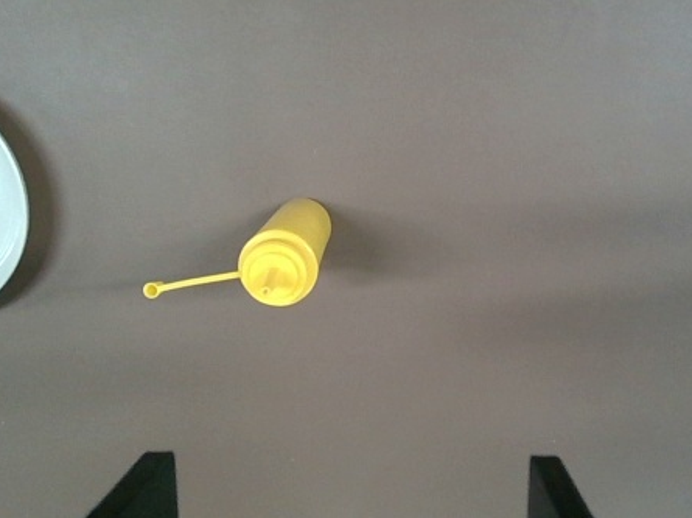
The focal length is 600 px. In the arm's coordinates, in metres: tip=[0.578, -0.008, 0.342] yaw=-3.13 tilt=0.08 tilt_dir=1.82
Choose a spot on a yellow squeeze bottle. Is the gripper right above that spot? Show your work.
Yellow squeeze bottle: pixel (280, 259)
Going straight down, the gripper lands at: (372, 243)
Offset right in the image ~ -0.052 m
Offset up in the image ~ 0.019 m, after correcting for the viewing angle (in raw pixels, the point is below the landing spot)
Image right, in the arm's axes = (cos(yaw), sin(yaw)) = (cos(-3.13), sin(-3.13)) = (-1.000, -0.012)
Image up, in the arm's axes = (-sin(yaw), cos(yaw)) = (0.012, -1.000)
Move = offset right * image right + offset up * image up = -0.052 * (-1.000, -0.012) + 0.019 * (0.012, -1.000) = (0.052, -0.018) m
New position = tip + move = (0.578, -0.008) + (0.052, -0.018) = (0.630, -0.026) m
Length of the move = sqrt(0.052**2 + (-0.018)**2) = 0.055 m
Lined up (within 0.02 m)? 0.055 >= 0.02, so no
